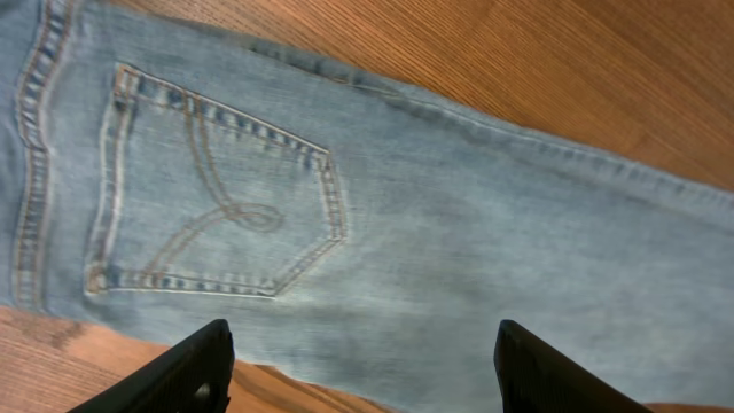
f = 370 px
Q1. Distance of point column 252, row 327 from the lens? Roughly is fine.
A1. ~28 cm

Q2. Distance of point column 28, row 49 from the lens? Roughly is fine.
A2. ~22 cm

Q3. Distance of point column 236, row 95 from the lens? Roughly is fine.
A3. ~25 cm

